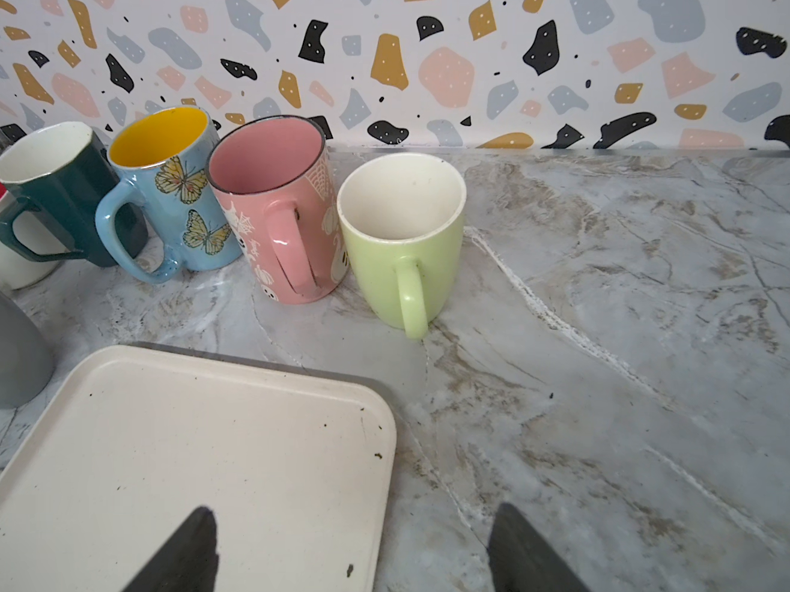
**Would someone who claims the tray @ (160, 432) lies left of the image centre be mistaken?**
no

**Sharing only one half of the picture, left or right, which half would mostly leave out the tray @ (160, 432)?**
right

